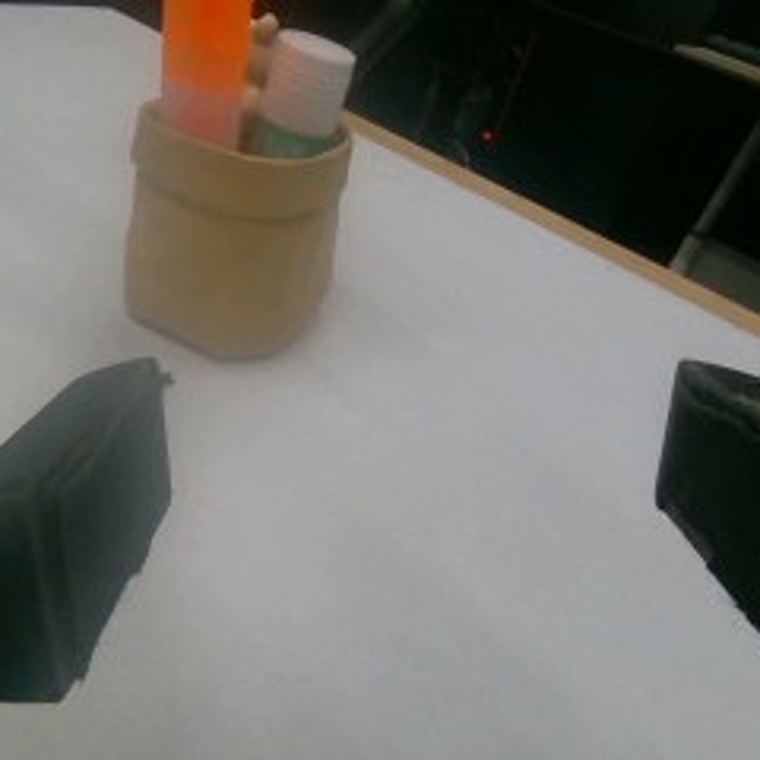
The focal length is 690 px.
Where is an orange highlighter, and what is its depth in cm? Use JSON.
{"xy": [210, 71], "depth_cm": 20.4}
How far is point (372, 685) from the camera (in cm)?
16.4
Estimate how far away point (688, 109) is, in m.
1.50
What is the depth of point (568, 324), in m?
0.35
